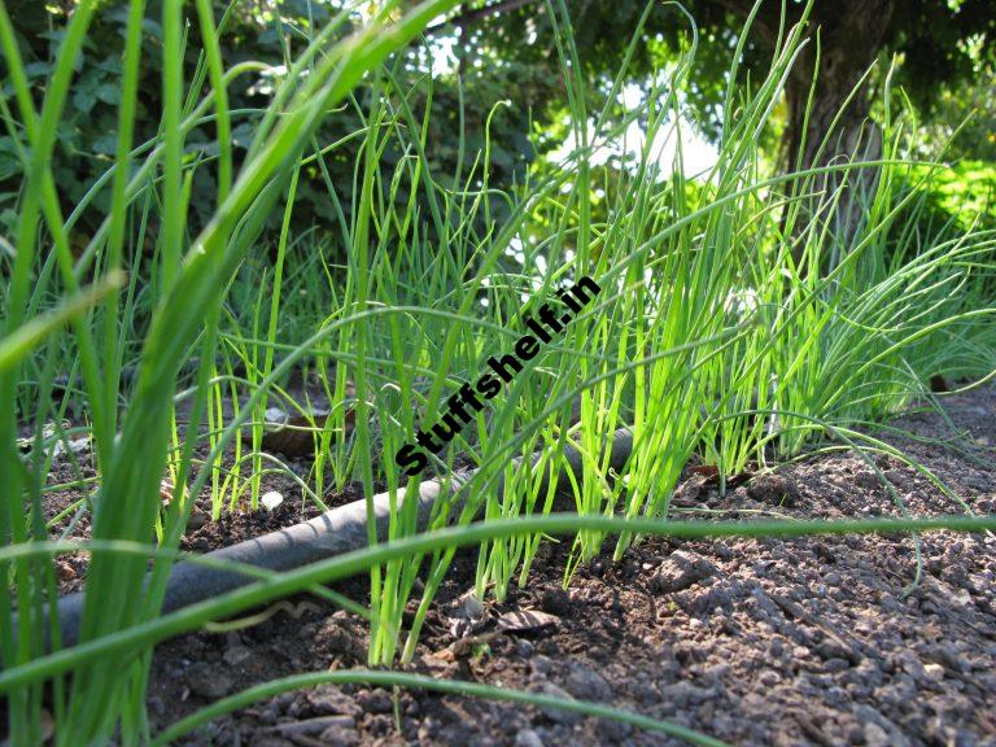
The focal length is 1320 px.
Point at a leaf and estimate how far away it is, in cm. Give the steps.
Pixel: (525, 620)
Endpoints: (498, 623), (559, 617)
Size in pixels = √((559 − 498)² + (623 − 617)²) = 61 px
Physical size ≈ 2.6 cm
Depth = focal length × physical size ÷ size in pixels = 1320 × 2.6 ÷ 61 = 56.3 cm
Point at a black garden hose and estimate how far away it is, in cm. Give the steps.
Pixel: (323, 537)
Endpoints: (62, 619), (630, 440)
Size in pixels = √((630 − 62)² + (619 − 440)²) = 596 px
Physical size ≈ 27.0 cm
Depth = focal length × physical size ÷ size in pixels = 1320 × 27.0 ÷ 596 = 59.8 cm
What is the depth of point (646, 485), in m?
0.63
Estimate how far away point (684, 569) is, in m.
0.60
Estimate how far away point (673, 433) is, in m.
0.62
